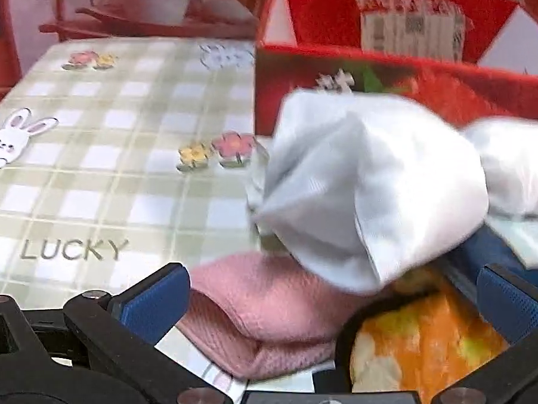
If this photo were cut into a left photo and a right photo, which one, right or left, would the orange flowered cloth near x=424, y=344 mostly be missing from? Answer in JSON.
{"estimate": "left"}
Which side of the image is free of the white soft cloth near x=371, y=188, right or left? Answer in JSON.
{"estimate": "left"}
